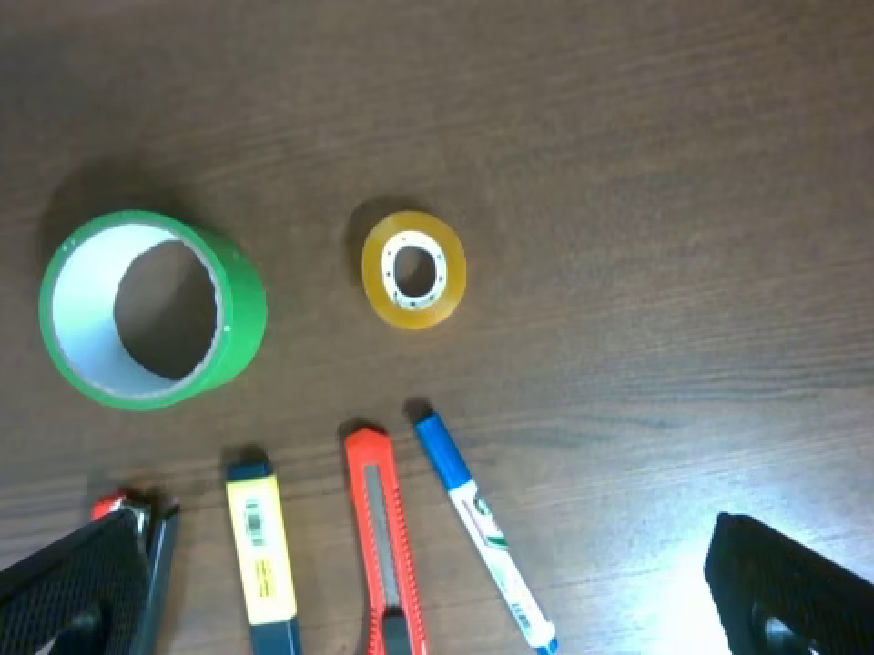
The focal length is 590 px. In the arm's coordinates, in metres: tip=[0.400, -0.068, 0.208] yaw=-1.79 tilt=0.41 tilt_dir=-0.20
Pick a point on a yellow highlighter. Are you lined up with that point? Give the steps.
Yellow highlighter: pixel (252, 490)
Going straight down, the gripper lands at: (438, 386)
Offset right in the picture: about -0.094 m
Offset up in the picture: about -0.053 m
Picture right, in the arm's axes = (cos(yaw), sin(yaw)) = (cos(-1.79), sin(-1.79)) = (-0.217, -0.976)
Picture up, in the arm's axes = (-sin(yaw), cos(yaw)) = (0.976, -0.217)
Move = offset right * picture right + offset up * picture up = -0.094 * (-0.217, -0.976) + (-0.053) * (0.976, -0.217) = (-0.031, 0.103) m
Goal = tip + move = (0.400, -0.068) + (-0.031, 0.103) = (0.369, 0.035) m
Distance to move = sqrt((-0.031)^2 + 0.103^2) = 0.108 m
Lined up (within 0.02 m)? 0.108 >= 0.02, so no
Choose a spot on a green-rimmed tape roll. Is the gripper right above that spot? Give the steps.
Green-rimmed tape roll: pixel (99, 251)
Going straight down, the gripper lands at: (438, 386)
Offset right in the picture: about -0.160 m
Offset up in the picture: about 0.066 m
Picture right, in the arm's axes = (cos(yaw), sin(yaw)) = (cos(-1.79), sin(-1.79)) = (-0.217, -0.976)
Picture up, in the arm's axes = (-sin(yaw), cos(yaw)) = (0.976, -0.217)
Move = offset right * picture right + offset up * picture up = -0.160 * (-0.217, -0.976) + 0.066 * (0.976, -0.217) = (0.099, 0.142) m
Goal = tip + move = (0.400, -0.068) + (0.099, 0.142) = (0.499, 0.074) m
Distance to move = sqrt(0.099^2 + 0.142^2) = 0.173 m
Lined up (within 0.02 m)? 0.173 >= 0.02, so no
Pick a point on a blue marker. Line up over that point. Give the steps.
Blue marker: pixel (439, 444)
Going straight down, the gripper lands at: (438, 386)
Offset right in the picture: about 0.001 m
Offset up in the picture: about -0.028 m
Picture right, in the arm's axes = (cos(yaw), sin(yaw)) = (cos(-1.79), sin(-1.79)) = (-0.217, -0.976)
Picture up, in the arm's axes = (-sin(yaw), cos(yaw)) = (0.976, -0.217)
Move = offset right * picture right + offset up * picture up = 0.001 * (-0.217, -0.976) + (-0.028) * (0.976, -0.217) = (-0.028, 0.005) m
Goal = tip + move = (0.400, -0.068) + (-0.028, 0.005) = (0.372, -0.063) m
Distance to move = sqrt((-0.028)^2 + 0.005^2) = 0.028 m
Lined up already (within 0.02 m)? 0.028 >= 0.02, so no
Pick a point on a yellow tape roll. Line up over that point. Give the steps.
Yellow tape roll: pixel (410, 228)
Going straight down, the gripper lands at: (438, 386)
Offset right in the picture: about -0.013 m
Offset up in the picture: about 0.079 m
Picture right, in the arm's axes = (cos(yaw), sin(yaw)) = (cos(-1.79), sin(-1.79)) = (-0.217, -0.976)
Picture up, in the arm's axes = (-sin(yaw), cos(yaw)) = (0.976, -0.217)
Move = offset right * picture right + offset up * picture up = -0.013 * (-0.217, -0.976) + 0.079 * (0.976, -0.217) = (0.080, -0.004) m
Goal = tip + move = (0.400, -0.068) + (0.080, -0.004) = (0.480, -0.072) m
Distance to move = sqrt(0.080^2 + (-0.004)^2) = 0.080 m
Lined up already (within 0.02 m)? 0.080 >= 0.02, so no
